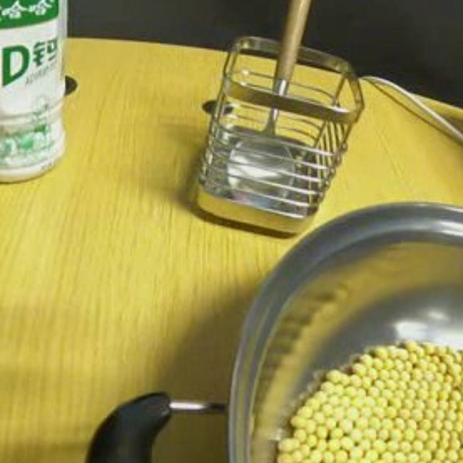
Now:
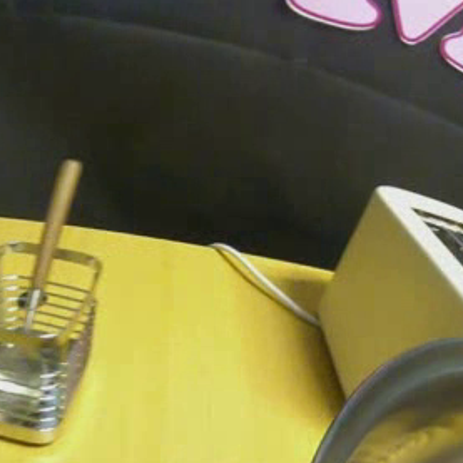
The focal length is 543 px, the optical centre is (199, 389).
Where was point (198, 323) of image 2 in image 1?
[386, 147]
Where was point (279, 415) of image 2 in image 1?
out of view
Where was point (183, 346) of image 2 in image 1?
[382, 165]
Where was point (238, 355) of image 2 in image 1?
[430, 179]
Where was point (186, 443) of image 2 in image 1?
hidden
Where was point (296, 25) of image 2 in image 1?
out of view
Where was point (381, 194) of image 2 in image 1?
out of view
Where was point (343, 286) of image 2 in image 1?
out of view
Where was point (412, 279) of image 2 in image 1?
out of view
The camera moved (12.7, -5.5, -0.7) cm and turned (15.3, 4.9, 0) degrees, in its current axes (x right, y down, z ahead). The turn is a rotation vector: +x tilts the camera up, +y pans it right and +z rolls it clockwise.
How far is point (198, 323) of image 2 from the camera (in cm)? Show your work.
Same point in image 1: (386, 147)
Lens distortion: too large to triangulate
Depth ≈ 47.8 cm
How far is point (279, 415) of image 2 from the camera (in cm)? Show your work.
Same point in image 1: out of view, so can't triangulate
Depth ≈ 41.6 cm
